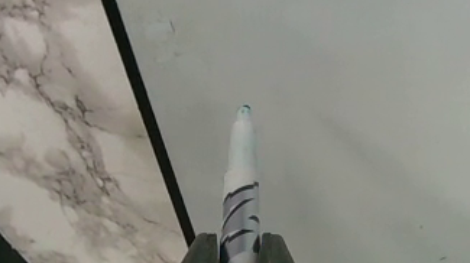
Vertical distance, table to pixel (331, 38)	11.8 cm
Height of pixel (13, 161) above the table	0.0 cm
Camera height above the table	32.0 cm
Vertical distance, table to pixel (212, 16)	12.7 cm
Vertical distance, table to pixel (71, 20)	0.0 cm
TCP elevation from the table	17.7 cm
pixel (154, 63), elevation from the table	11.8 cm
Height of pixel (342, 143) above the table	8.9 cm
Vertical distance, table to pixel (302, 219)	6.5 cm
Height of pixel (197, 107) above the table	10.4 cm
